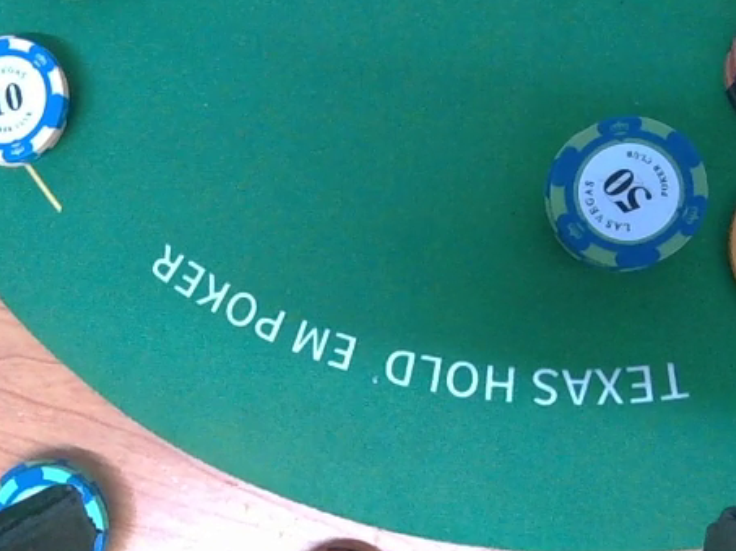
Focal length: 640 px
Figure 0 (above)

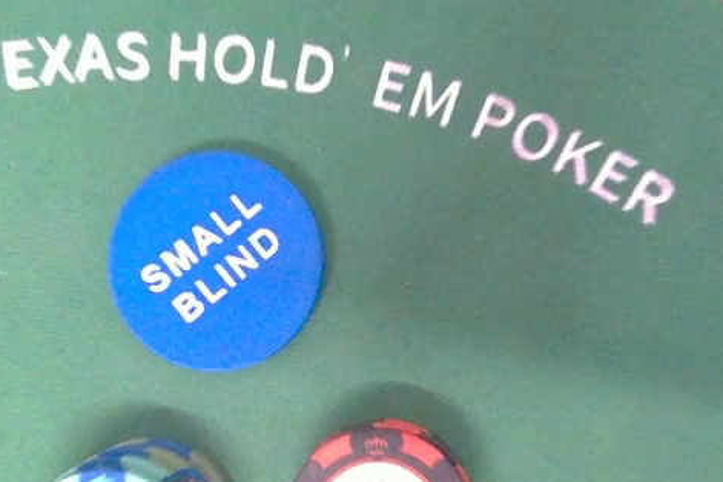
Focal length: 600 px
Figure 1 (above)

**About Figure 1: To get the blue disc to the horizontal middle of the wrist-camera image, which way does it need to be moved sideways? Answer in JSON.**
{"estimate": "right"}

